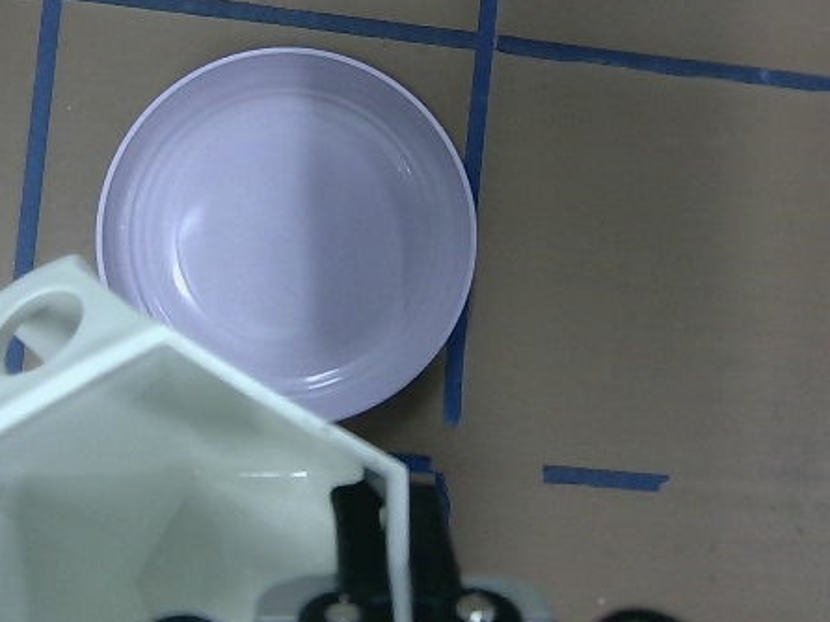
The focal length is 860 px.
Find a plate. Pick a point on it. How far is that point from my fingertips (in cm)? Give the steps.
Where the fingertips would meet: pixel (395, 528), depth ≈ 16.0 cm
Plate: pixel (283, 215), depth ≈ 47.2 cm
Forward = object depth − fingertip depth = 47.2 − 16.0 = 31.2 cm
Right of the fingertips ≈ -3.8 cm
Down from the fingertips ≈ -5.8 cm
Straight-line distance = √(forward² + right² + down²) = √(31.2² + (-3.8)² + (-5.8)²) = 32.0 cm
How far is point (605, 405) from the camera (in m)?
0.491
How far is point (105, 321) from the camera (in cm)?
18.6
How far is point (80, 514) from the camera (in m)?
0.181
